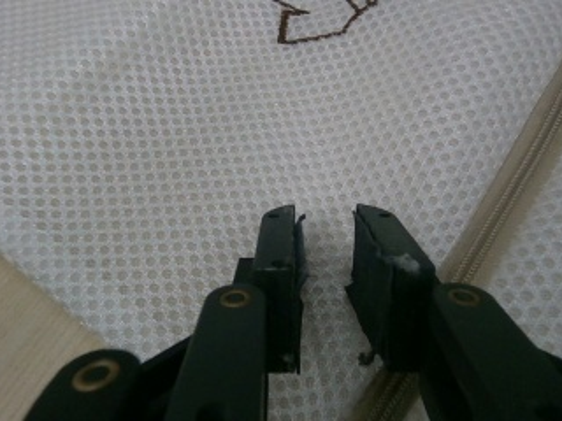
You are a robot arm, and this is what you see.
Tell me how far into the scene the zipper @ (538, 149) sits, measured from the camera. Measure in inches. Approx. 5.1 inches.
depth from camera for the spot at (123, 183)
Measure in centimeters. Approx. 14.5 centimeters.
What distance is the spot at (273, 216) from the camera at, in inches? Approx. 3.8 inches.
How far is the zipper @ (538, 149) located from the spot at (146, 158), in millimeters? Approx. 144 millimeters.
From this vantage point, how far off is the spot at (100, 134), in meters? Approx. 0.148 meters.
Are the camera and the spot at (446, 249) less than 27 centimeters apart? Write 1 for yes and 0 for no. 1
